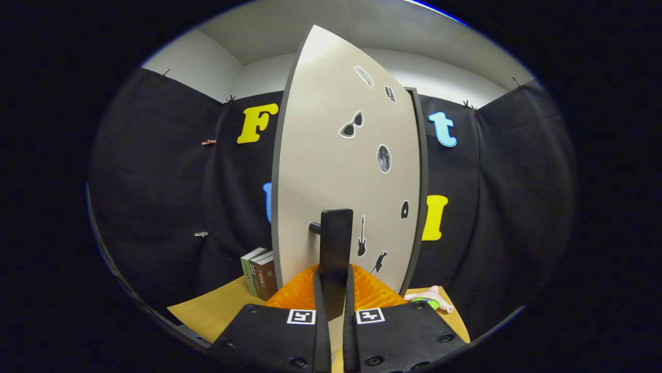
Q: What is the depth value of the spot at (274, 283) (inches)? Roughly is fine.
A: ~19 in
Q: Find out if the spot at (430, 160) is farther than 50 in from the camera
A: no
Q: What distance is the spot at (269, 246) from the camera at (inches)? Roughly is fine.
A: ~28 in
